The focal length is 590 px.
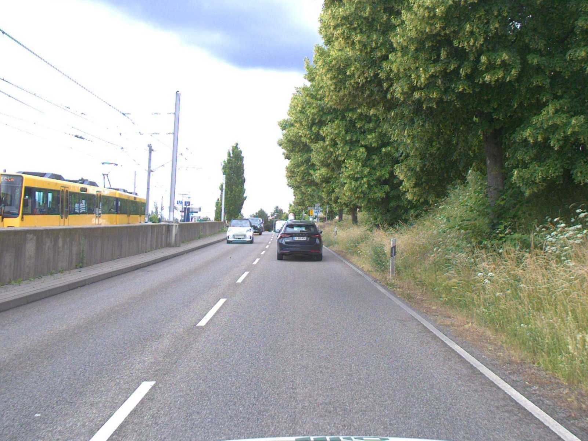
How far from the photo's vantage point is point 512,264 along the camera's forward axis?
9177 millimetres

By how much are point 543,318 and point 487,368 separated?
142cm

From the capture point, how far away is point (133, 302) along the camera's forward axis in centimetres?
1131

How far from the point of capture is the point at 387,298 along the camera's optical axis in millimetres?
11804

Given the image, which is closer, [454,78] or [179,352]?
[179,352]

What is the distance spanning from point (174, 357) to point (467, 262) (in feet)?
23.1

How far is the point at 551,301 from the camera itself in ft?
25.4

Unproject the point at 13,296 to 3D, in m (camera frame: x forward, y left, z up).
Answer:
(10.85, 5.05, -1.30)

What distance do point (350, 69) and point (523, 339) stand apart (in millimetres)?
6568

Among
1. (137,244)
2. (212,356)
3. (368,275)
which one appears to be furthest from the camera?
(137,244)

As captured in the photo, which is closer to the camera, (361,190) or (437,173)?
(437,173)

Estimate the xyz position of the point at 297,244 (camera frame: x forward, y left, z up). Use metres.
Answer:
(21.55, -0.14, -0.82)

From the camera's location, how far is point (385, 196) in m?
27.7

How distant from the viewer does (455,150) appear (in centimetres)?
1547

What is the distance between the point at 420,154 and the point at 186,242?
2040 cm

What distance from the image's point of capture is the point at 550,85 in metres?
10.9

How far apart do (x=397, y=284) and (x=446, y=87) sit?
4.82m

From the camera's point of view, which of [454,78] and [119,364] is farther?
[454,78]

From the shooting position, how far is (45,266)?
1375cm

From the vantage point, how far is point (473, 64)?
412 inches

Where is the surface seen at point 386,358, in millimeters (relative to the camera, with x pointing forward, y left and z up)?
(6718, -1050, -1487)

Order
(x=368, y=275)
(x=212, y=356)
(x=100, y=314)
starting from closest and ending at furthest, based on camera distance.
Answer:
1. (x=212, y=356)
2. (x=100, y=314)
3. (x=368, y=275)

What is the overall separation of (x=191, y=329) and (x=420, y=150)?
27.6 ft
